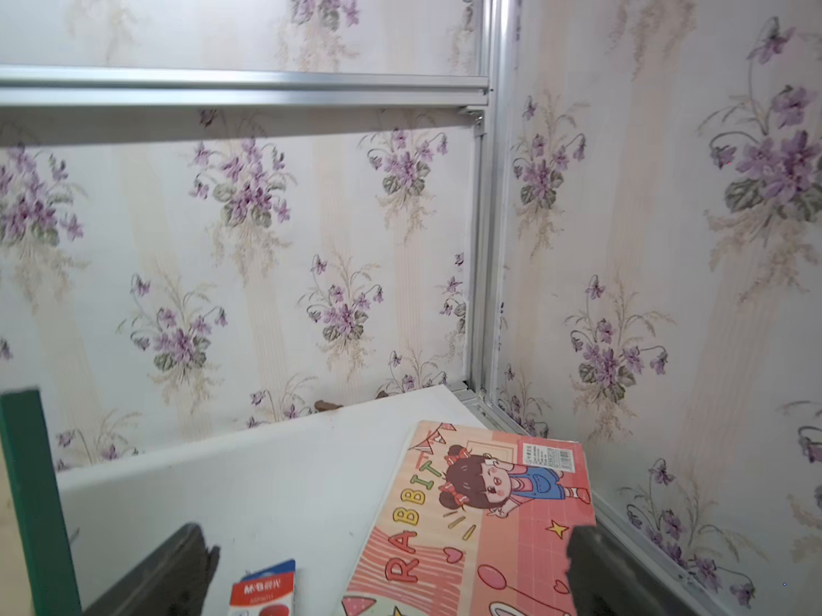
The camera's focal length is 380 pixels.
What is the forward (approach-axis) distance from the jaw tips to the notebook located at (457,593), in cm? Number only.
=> 11.1
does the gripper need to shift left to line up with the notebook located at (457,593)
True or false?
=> false
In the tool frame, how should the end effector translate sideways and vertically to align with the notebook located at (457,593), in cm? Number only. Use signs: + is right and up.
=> 5.7, -20.9
